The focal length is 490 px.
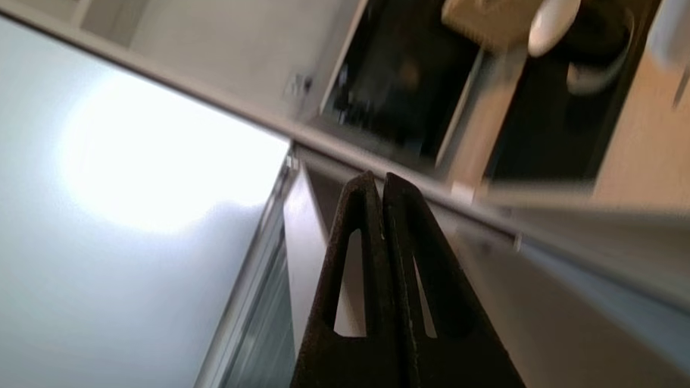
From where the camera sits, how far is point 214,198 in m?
0.667

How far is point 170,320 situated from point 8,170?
0.914 ft

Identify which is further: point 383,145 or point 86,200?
point 383,145

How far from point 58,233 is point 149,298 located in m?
0.141

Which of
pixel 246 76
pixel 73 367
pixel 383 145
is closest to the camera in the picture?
pixel 73 367

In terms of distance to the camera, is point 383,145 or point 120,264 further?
point 383,145

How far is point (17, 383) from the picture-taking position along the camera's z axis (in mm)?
607

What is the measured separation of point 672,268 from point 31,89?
109.9cm

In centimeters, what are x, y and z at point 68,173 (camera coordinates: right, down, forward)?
(-35.6, -2.6, 62.1)

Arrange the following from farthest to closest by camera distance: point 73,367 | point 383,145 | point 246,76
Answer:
point 246,76
point 383,145
point 73,367

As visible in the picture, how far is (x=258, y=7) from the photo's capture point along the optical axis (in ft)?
4.395

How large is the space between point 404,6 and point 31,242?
30.16 inches

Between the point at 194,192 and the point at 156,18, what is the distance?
82.3cm

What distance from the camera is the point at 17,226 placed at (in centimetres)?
60.8

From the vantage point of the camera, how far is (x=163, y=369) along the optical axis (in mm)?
645

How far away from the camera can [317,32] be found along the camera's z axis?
1382 millimetres

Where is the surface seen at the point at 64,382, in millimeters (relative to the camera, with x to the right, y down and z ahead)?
(-359, 241, 611)

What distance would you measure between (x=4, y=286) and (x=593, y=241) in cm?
90.3

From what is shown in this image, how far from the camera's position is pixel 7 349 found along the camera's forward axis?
0.606m

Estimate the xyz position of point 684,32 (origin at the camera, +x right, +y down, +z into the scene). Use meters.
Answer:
(0.360, -0.171, 0.522)

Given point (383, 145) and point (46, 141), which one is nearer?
point (46, 141)

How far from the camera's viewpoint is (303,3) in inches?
53.86

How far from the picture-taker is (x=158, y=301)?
0.643 meters
